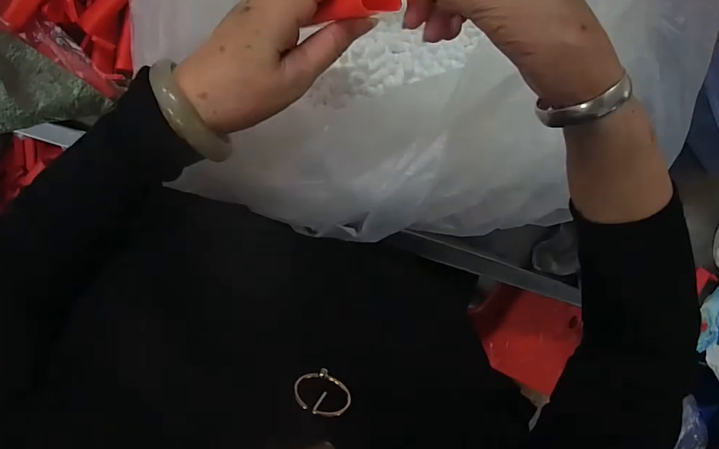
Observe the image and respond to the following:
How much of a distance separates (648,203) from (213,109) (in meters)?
0.240

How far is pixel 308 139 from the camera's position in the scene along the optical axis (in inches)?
12.69

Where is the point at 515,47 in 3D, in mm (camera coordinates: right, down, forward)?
(73, -80, 181)

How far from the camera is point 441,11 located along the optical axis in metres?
0.217

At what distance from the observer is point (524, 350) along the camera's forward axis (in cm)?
71.2

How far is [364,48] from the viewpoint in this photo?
37.3 centimetres

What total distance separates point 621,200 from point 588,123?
4.5 centimetres

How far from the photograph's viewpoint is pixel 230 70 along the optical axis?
0.207 metres

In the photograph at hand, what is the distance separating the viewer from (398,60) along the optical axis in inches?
14.87

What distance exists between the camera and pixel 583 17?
6.51 inches

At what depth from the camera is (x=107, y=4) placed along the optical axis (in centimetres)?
29.7

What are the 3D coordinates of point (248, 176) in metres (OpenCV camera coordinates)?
(-0.081, -0.035, 0.313)

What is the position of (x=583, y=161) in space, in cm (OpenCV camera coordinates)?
(12.5, -3.4, 22.0)

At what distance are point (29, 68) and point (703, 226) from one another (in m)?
0.853

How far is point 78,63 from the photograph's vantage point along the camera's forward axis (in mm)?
294
